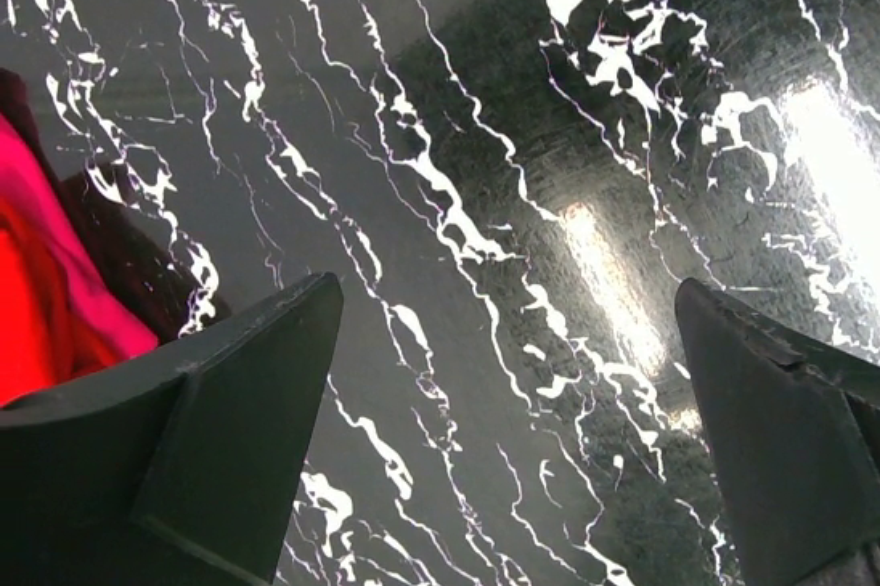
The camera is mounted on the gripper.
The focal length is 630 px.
**Question:** Sideways distance, fingertips to the red shirt @ (40, 334)?
[a] left by 24.5cm
[b] right by 24.5cm
**Answer:** a

**Question:** Is it a move to the right to line the TCP up with the pink shirt @ (32, 198)?
[a] Yes
[b] No
**Answer:** b

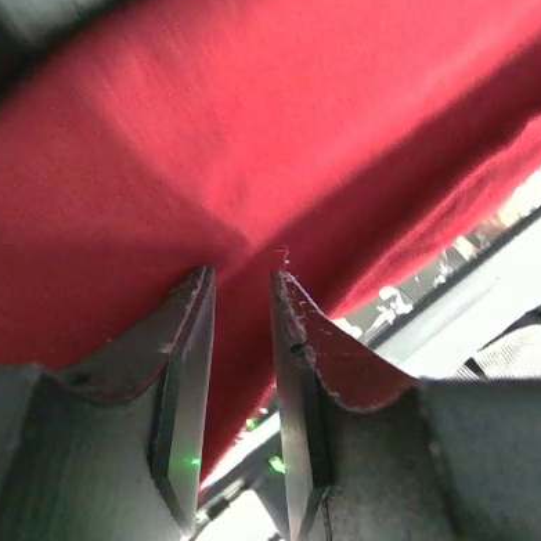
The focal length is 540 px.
**Question:** Sideways distance, fingertips to the maroon cloth @ (151, 126)?
**Answer:** Left by 1.7cm.

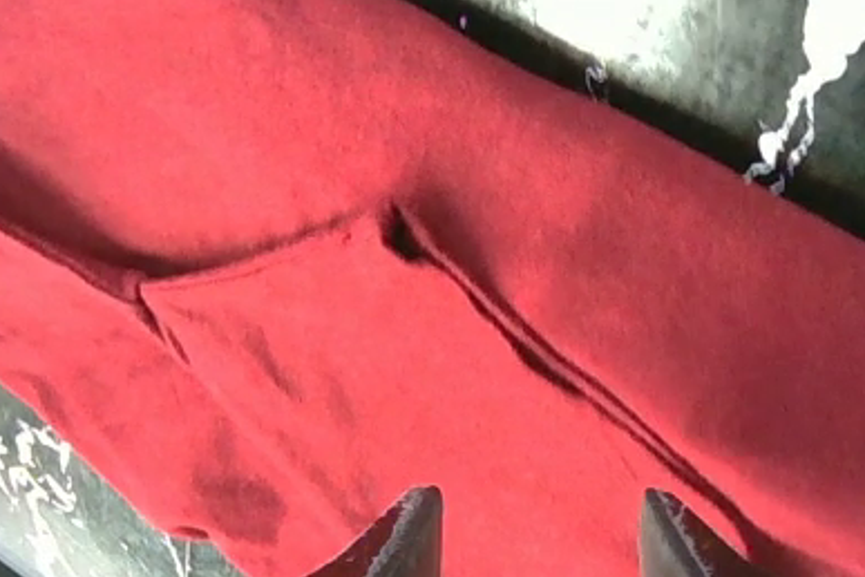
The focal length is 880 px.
**Question:** Sideways distance, fingertips to the maroon shirt @ (606, 365)?
**Answer:** Right by 1.3cm.

